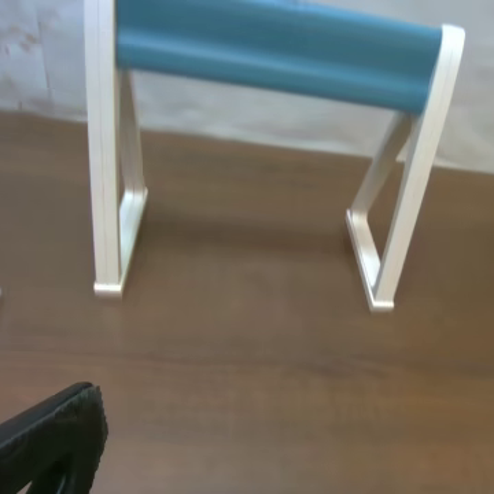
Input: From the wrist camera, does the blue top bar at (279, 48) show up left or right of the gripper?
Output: left
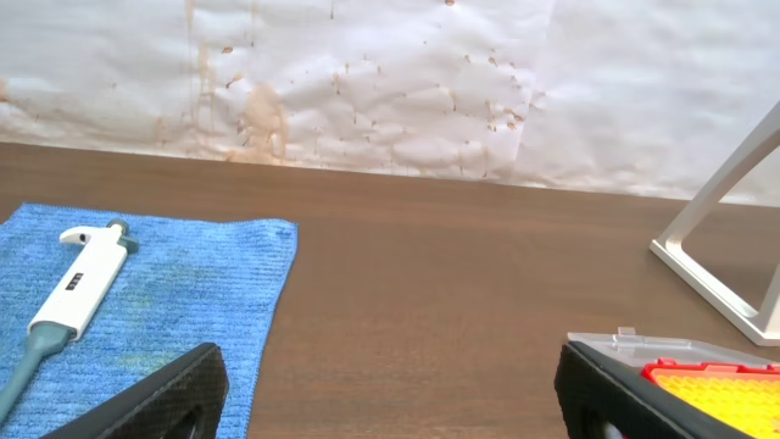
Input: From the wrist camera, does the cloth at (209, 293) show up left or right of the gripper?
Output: left
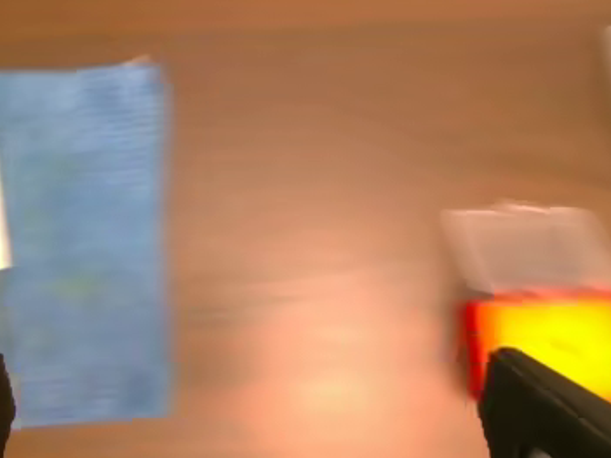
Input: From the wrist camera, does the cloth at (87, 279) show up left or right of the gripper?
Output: left
